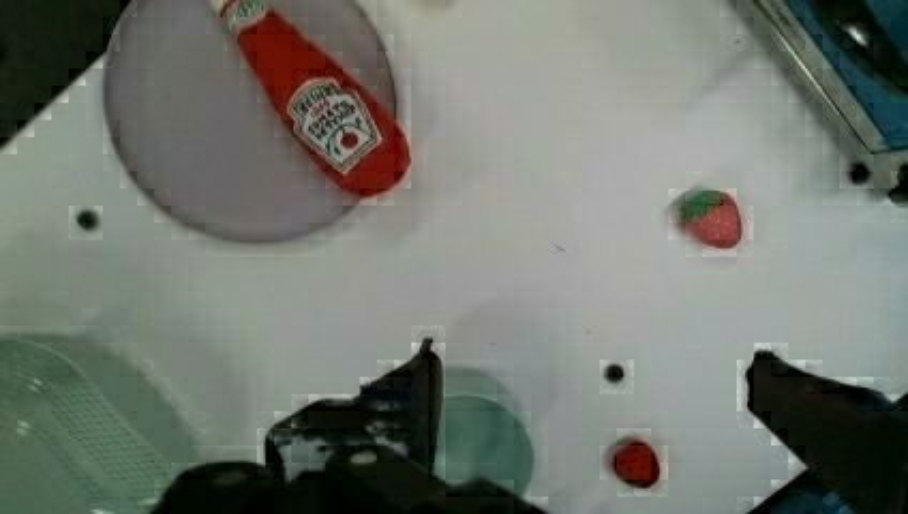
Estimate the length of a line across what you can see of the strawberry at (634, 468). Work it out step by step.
Real size ≈ 3.5 cm
Endpoints: (623, 480), (652, 451)
Apparent size = √((652 − 623)² + (480 − 451)²) = 41 px
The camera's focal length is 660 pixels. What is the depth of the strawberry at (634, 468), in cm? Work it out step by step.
Depth = focal length × real size ÷ apparent size = 660 × 3.5 ÷ 41 = 56.3 cm
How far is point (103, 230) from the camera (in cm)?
54.3
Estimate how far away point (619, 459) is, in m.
0.557
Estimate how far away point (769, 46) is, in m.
0.533
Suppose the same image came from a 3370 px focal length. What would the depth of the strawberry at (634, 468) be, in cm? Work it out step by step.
Depth = focal length × real size ÷ apparent size = 3370 × 3.5 ÷ 41 = 287.7 cm
